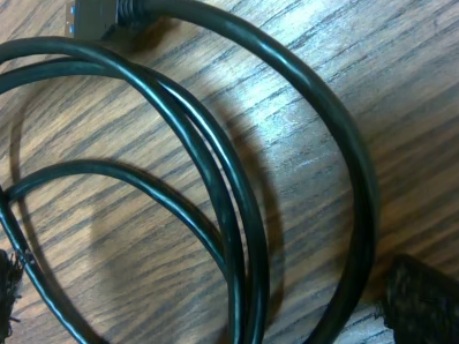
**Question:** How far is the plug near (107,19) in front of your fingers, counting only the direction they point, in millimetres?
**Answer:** 37 mm.

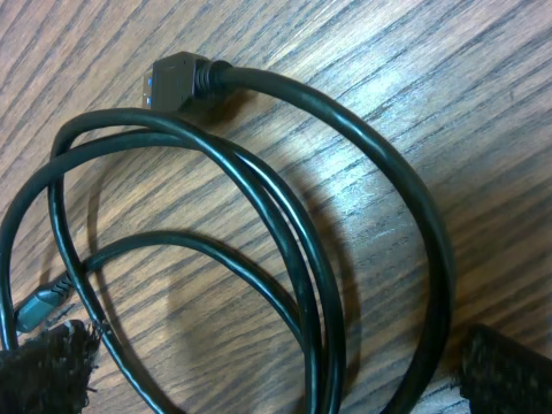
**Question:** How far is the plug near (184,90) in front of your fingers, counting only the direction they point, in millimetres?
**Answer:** 37 mm.

